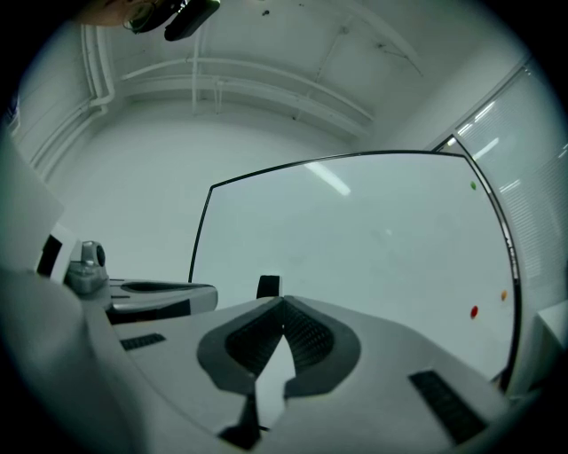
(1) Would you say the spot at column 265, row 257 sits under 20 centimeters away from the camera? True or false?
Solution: False.
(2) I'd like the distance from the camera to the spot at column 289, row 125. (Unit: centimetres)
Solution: About 163.0 centimeters.
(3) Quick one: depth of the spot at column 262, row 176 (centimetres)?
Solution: About 49.3 centimeters.
